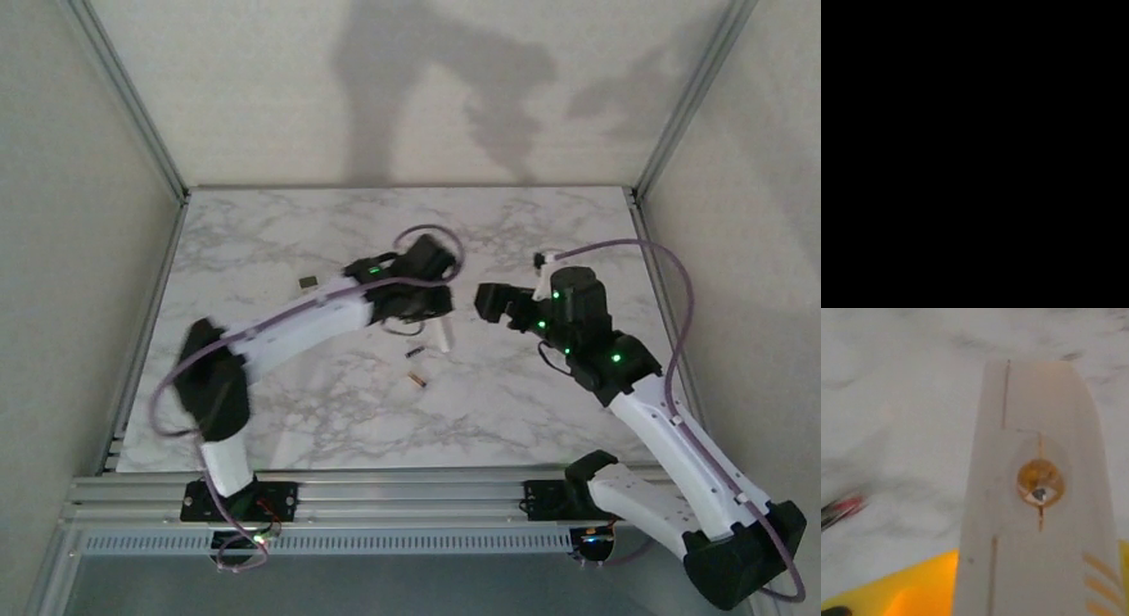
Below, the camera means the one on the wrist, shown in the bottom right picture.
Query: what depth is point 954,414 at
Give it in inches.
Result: 9.5
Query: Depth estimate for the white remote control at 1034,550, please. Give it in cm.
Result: 4.6
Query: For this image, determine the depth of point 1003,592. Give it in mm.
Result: 44
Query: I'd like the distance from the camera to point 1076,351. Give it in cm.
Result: 25.1
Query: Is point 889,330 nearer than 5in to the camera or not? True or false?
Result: false
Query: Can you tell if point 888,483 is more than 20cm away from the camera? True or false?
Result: true
